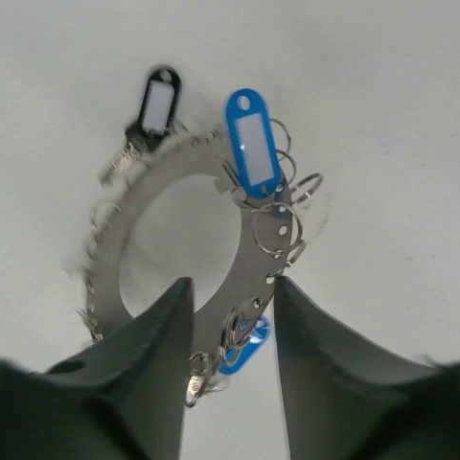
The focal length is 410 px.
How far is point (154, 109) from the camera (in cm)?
26.8
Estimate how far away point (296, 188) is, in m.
0.282
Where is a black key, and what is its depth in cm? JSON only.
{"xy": [154, 101], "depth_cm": 26.7}
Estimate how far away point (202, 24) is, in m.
0.266
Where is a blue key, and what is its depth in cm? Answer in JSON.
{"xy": [252, 140], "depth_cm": 18.1}
